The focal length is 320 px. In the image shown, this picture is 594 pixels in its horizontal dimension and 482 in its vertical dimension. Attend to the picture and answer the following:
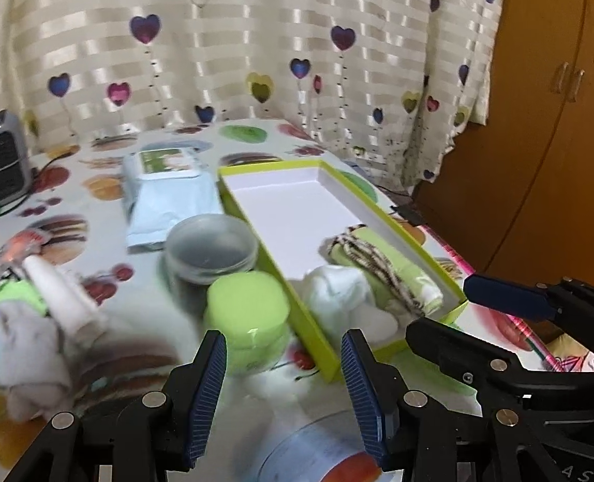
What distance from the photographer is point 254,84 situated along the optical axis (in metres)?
0.658

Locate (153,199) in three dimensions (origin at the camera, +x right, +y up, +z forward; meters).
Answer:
(-0.130, 0.039, 0.269)

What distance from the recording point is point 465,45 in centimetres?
69.6

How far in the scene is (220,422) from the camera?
0.593 feet

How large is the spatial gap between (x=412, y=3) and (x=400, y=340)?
850mm

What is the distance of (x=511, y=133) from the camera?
77.1 centimetres

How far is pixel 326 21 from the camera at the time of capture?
61.9 cm

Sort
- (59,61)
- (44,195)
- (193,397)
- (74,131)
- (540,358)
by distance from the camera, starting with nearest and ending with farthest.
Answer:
1. (193,397)
2. (540,358)
3. (44,195)
4. (59,61)
5. (74,131)

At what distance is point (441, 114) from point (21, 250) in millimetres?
1014

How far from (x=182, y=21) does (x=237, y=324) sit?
588 mm

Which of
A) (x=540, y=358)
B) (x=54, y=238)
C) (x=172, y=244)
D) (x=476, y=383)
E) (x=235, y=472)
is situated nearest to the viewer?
(x=476, y=383)

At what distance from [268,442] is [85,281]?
21.5cm

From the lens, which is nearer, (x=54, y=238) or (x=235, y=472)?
(x=235, y=472)

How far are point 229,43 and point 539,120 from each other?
844 millimetres

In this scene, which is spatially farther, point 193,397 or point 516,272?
point 516,272

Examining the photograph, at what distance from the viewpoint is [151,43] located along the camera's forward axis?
1.642 feet

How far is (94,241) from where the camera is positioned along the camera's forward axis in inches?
11.47

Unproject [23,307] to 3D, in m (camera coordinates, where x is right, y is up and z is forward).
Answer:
(-0.194, -0.045, 0.161)

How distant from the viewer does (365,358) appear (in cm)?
9.7

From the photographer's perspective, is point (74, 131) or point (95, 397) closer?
point (95, 397)

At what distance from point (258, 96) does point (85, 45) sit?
0.403m

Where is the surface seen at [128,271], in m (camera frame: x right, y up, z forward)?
(-0.158, -0.028, 0.269)

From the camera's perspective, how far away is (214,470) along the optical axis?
15.3 cm
